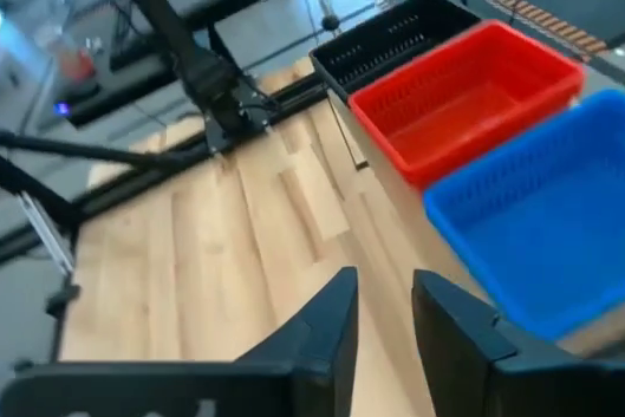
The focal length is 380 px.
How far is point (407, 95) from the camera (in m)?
0.368
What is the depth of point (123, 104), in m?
0.934
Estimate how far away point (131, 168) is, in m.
0.766
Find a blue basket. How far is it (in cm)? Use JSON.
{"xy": [587, 207], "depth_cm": 27.6}
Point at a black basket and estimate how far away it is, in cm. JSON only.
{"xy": [411, 27], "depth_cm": 47.8}
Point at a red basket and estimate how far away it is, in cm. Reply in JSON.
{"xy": [493, 82], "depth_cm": 38.6}
